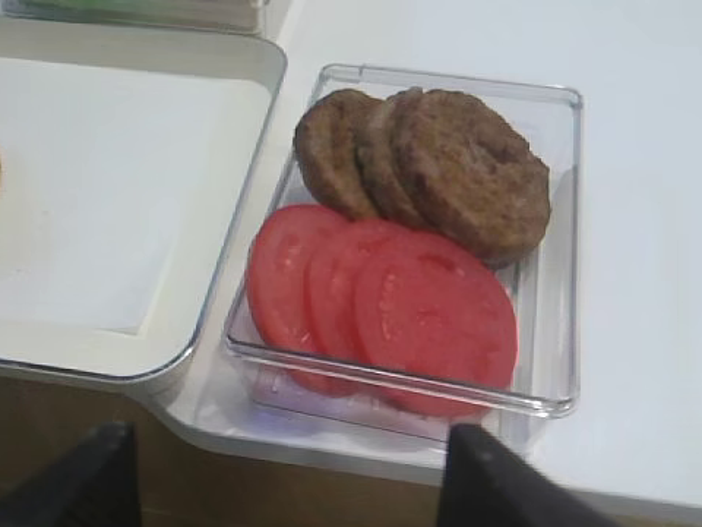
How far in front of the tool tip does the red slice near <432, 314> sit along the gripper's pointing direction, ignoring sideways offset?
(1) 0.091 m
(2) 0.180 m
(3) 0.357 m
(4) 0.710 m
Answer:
2
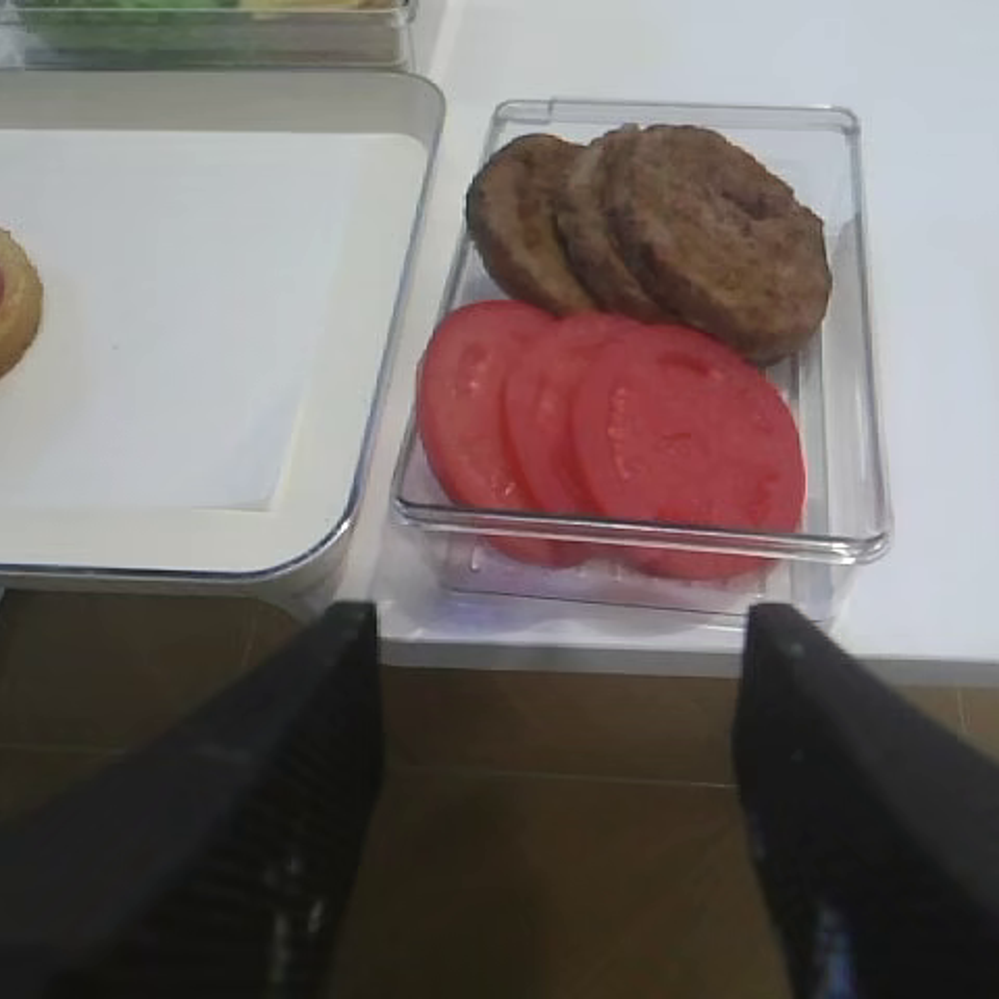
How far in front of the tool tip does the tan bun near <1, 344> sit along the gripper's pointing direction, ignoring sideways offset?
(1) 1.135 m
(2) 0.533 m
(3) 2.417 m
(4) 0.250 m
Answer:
4
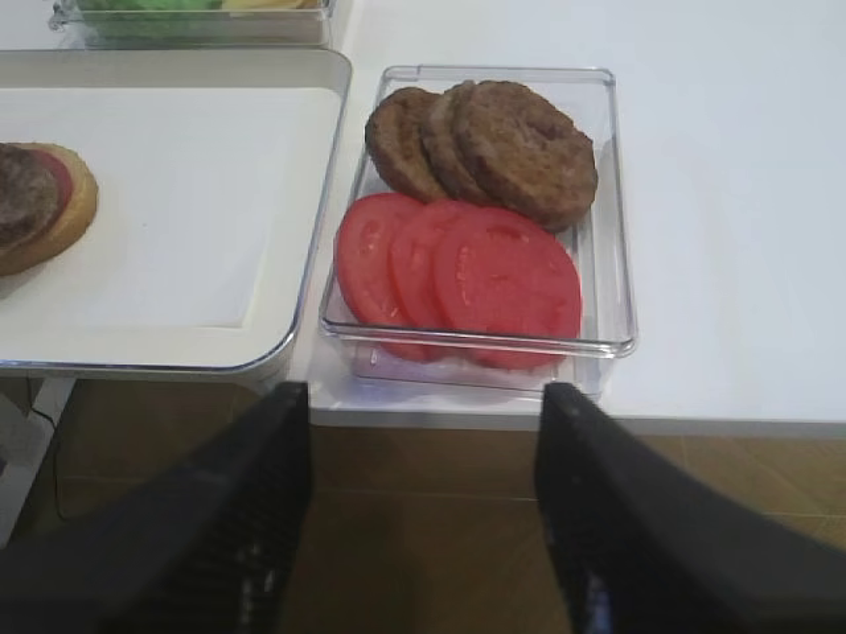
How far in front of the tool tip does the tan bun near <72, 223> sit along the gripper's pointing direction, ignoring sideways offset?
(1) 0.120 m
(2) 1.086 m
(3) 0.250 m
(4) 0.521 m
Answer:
3
